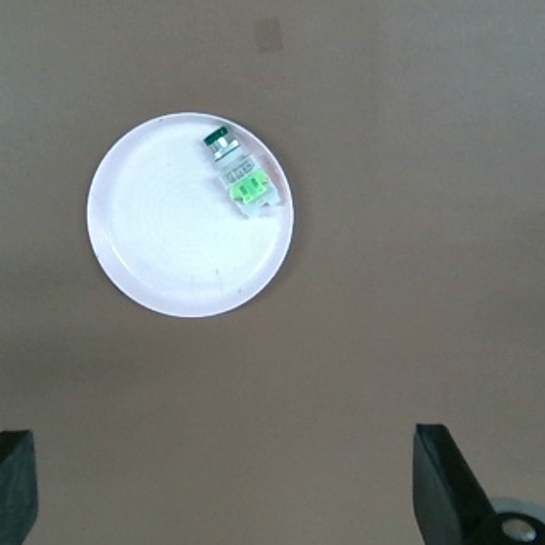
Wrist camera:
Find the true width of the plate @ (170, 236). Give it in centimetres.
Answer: 18.6 centimetres
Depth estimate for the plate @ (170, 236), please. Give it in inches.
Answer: 23.2 inches
